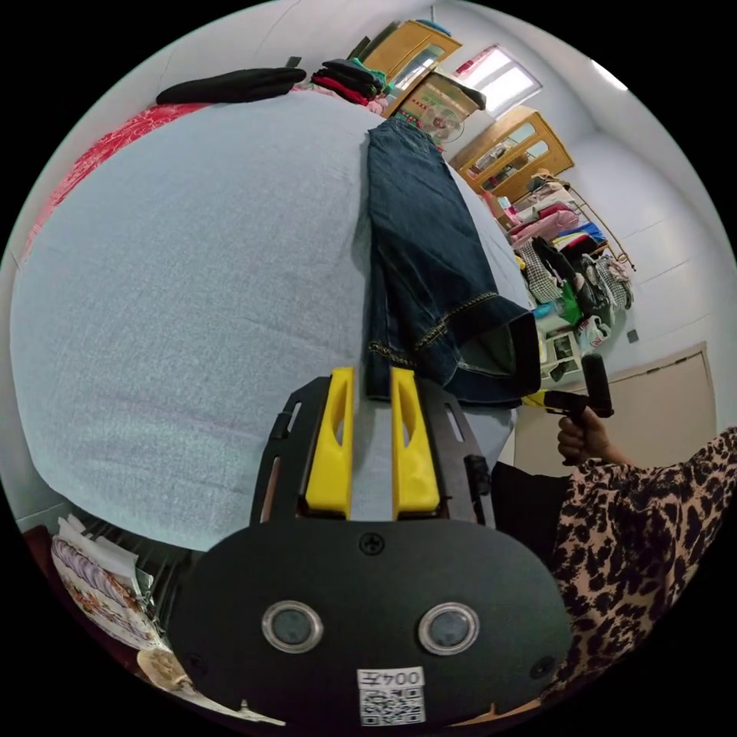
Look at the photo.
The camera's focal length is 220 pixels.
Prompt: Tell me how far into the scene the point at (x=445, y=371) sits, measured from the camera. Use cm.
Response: The camera is 28.7cm from the point at (x=445, y=371).

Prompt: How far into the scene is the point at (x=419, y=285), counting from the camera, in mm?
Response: 296mm.

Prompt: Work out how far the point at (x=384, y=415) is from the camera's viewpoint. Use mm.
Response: 256mm, roughly.

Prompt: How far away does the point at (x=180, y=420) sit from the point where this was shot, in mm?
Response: I'd estimate 145mm.

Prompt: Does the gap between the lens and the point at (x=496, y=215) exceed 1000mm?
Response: yes

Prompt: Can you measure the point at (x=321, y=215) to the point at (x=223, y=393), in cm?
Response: About 28.9cm.

